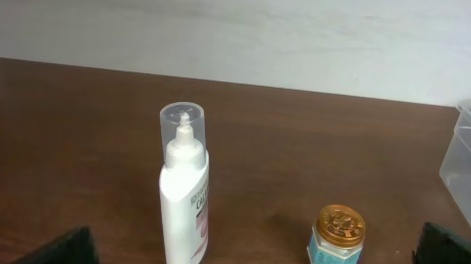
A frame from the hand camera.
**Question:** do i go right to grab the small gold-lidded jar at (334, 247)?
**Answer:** yes

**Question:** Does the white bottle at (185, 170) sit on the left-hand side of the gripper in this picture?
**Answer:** yes

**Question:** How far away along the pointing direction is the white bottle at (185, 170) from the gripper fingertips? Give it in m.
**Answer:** 0.118 m

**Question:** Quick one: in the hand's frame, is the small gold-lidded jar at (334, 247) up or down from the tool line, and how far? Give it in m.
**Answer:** down by 0.131 m

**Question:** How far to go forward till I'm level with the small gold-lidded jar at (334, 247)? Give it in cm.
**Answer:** 12.3 cm

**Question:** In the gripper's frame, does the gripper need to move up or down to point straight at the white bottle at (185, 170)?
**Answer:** down

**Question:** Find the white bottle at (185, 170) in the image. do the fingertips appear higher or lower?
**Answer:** lower

